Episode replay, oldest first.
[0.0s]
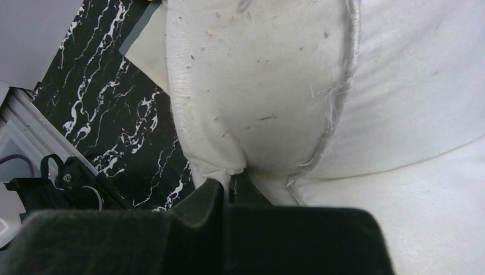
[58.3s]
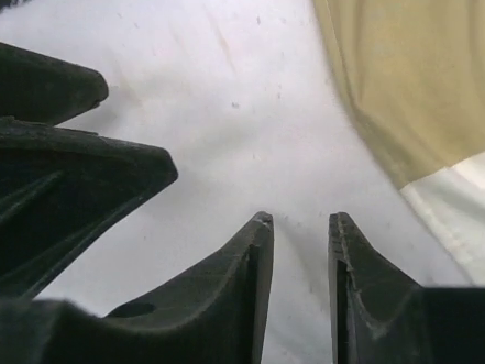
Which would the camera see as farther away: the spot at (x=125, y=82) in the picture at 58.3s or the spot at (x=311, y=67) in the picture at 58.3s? The spot at (x=125, y=82) in the picture at 58.3s
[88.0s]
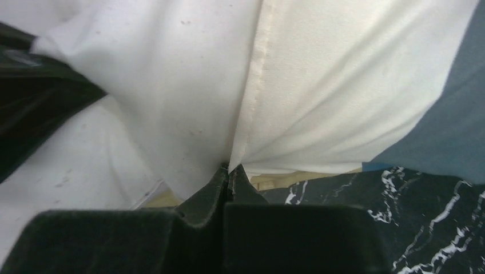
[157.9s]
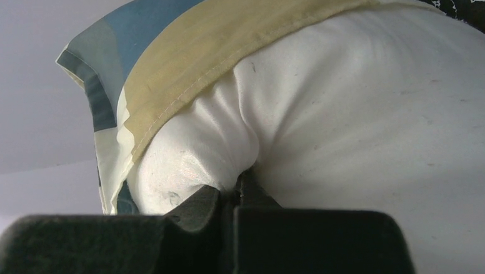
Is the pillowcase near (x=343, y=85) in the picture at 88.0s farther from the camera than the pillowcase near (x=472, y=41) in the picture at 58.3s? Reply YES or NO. NO
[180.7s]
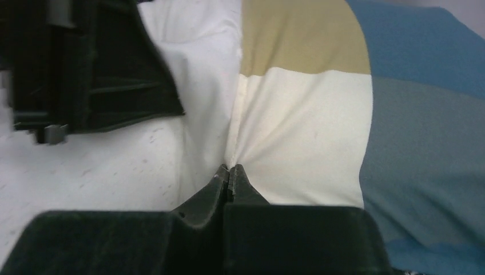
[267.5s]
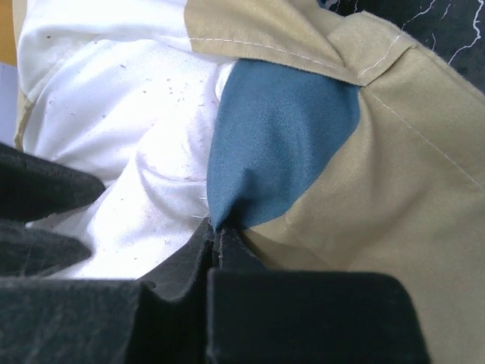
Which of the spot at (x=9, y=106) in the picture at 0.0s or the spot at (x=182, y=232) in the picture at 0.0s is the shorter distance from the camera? The spot at (x=182, y=232) in the picture at 0.0s
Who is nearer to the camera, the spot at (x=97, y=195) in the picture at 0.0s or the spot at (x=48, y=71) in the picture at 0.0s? The spot at (x=97, y=195) in the picture at 0.0s
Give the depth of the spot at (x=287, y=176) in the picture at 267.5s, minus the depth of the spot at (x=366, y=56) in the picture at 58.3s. -58 mm
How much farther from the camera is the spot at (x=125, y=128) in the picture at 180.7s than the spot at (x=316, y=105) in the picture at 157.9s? 28 mm
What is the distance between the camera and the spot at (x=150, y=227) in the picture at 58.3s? ~232 mm
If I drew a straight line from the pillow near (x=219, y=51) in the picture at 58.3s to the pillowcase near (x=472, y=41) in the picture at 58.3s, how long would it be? ~111 mm
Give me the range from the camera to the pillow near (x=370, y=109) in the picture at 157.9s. ~127 mm
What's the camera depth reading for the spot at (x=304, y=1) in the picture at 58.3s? ~197 mm
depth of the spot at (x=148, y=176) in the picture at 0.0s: ~409 mm
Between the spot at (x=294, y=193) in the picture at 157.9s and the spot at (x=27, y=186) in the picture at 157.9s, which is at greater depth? The spot at (x=27, y=186) in the picture at 157.9s
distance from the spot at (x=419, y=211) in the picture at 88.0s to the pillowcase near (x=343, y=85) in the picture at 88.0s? ~300 mm
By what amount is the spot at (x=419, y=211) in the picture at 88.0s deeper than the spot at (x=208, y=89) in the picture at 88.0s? ~206 mm
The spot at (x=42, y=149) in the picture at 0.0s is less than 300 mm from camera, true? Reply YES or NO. NO
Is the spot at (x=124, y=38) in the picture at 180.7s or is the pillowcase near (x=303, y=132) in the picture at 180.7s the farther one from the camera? The pillowcase near (x=303, y=132) in the picture at 180.7s
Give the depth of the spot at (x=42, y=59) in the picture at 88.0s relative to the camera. ~105 mm
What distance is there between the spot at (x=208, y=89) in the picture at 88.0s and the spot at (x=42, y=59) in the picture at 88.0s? ~72 mm
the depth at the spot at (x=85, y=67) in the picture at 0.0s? ~464 mm
